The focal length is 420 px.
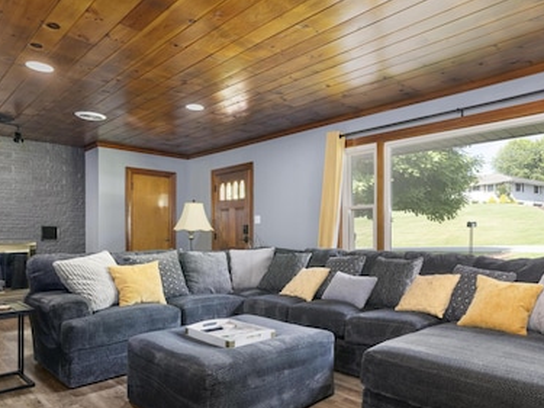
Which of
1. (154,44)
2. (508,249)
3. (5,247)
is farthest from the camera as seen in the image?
(5,247)

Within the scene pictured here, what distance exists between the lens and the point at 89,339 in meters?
3.15

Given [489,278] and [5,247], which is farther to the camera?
[5,247]

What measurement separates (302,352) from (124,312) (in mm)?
1631

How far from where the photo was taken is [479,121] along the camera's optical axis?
3551 millimetres

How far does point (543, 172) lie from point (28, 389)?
4.45 meters

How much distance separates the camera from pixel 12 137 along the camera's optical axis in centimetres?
620

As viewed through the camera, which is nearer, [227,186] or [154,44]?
[154,44]

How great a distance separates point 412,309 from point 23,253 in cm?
545

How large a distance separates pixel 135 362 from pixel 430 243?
123 inches

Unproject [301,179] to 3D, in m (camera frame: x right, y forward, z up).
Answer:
(0.40, 5.30, 0.29)

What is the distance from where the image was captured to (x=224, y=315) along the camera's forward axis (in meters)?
3.98

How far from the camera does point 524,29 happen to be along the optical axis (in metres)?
2.63

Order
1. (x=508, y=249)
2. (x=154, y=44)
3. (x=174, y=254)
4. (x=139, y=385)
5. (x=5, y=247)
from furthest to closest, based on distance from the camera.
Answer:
(x=5, y=247) → (x=174, y=254) → (x=508, y=249) → (x=154, y=44) → (x=139, y=385)

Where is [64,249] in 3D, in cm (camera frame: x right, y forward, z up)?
(-298, 655, -70)

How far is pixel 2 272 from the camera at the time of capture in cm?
605

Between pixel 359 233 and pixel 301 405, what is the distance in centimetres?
266

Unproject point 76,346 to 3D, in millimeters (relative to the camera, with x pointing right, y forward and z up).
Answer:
(-1365, 3102, -1024)

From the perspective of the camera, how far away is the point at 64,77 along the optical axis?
12.6ft

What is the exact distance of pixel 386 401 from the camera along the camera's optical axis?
6.52 ft

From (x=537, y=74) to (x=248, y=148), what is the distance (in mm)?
3814

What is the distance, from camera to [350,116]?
4711 mm
